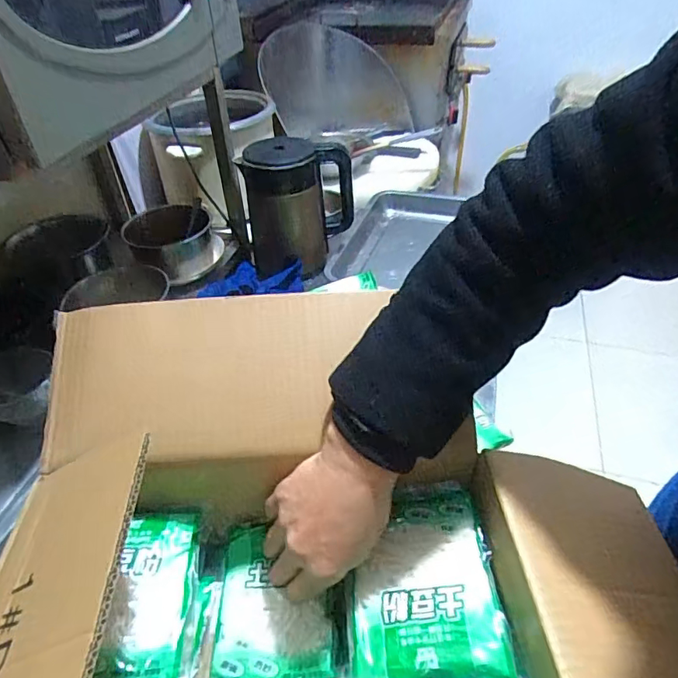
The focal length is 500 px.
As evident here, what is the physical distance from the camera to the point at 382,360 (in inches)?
15.47

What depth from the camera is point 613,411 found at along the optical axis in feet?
5.19

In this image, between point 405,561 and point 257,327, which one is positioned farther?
point 257,327

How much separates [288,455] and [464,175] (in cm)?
173.1

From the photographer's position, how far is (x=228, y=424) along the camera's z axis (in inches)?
17.63

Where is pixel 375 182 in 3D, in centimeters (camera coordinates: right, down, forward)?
(8.7, -38.0, 121.2)

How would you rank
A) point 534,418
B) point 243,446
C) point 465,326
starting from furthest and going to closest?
point 534,418
point 243,446
point 465,326

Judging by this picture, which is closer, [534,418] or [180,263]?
[180,263]

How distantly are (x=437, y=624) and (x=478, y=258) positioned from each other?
0.911ft

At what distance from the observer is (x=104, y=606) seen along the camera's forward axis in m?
0.28

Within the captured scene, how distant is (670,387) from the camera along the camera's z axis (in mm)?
1576

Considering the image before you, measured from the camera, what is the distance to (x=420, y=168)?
121.9 cm

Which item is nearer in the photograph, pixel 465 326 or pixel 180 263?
pixel 465 326

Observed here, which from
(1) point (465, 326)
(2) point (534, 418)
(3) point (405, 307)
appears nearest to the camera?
(1) point (465, 326)

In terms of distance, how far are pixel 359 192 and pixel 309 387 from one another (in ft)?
2.76

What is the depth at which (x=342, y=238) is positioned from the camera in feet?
3.28

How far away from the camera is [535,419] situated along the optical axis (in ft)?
5.19

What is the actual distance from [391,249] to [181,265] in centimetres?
43.0

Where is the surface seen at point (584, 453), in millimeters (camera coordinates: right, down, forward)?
(754, 351, 1575)

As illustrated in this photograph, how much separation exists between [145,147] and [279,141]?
30.7 cm

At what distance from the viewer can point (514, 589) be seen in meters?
0.41

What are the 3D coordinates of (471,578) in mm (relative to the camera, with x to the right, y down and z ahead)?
(105, 190, 405)

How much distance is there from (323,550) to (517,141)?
6.452 feet
